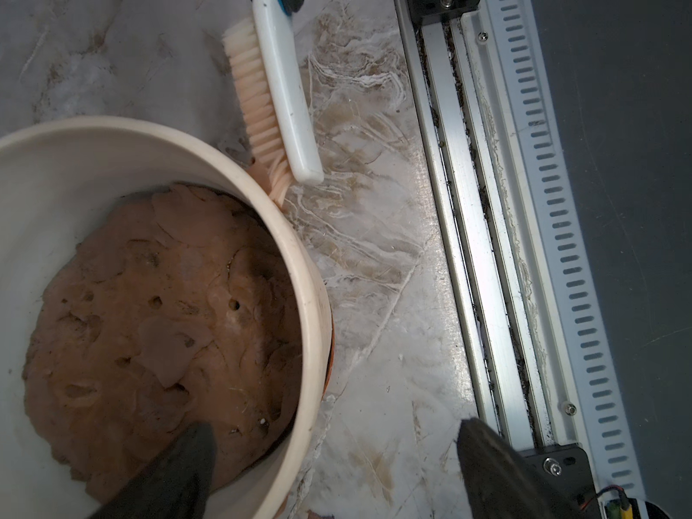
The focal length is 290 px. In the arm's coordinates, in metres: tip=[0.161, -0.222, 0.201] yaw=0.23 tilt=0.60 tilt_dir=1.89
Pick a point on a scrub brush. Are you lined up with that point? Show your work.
Scrub brush: pixel (261, 51)
Going straight down, the gripper lands at: (349, 351)
Offset right in the picture ≈ -0.038 m
Offset up in the picture ≈ 0.156 m
Picture right, in the arm's axes = (cos(yaw), sin(yaw)) = (cos(0.23), sin(0.23)) = (0.974, 0.228)
Picture up, in the arm's axes = (-sin(yaw), cos(yaw)) = (-0.228, 0.974)
Move = offset right · picture right + offset up · picture up = -0.038 · (0.974, 0.228) + 0.156 · (-0.228, 0.974) = (-0.073, 0.143) m
Target = tip + move = (0.161, -0.222) + (-0.073, 0.143) = (0.088, -0.079) m
Length of the move = √((-0.073)² + 0.143²) = 0.161 m
Lined up (within 0.02 m)? 0.161 ≥ 0.02, so no
